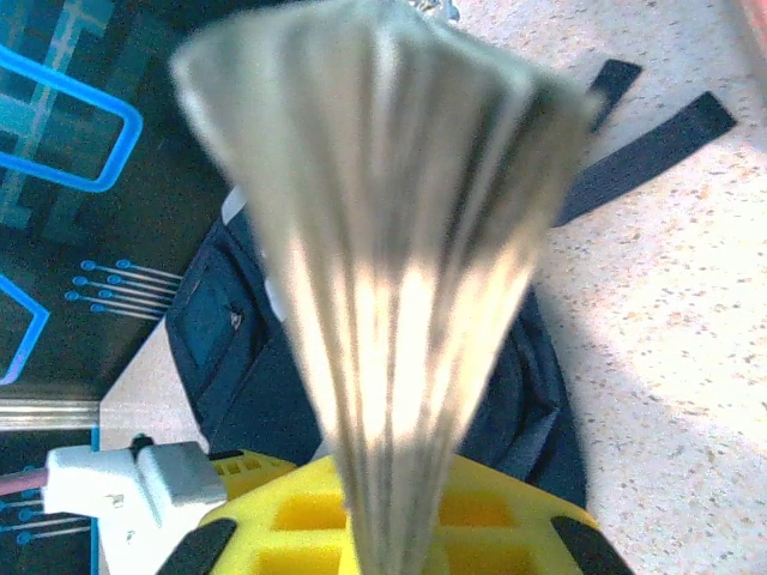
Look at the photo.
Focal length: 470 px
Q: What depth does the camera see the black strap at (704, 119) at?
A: Depth: 25.0 centimetres.
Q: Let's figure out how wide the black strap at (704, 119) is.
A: It measures about 2.4 centimetres.
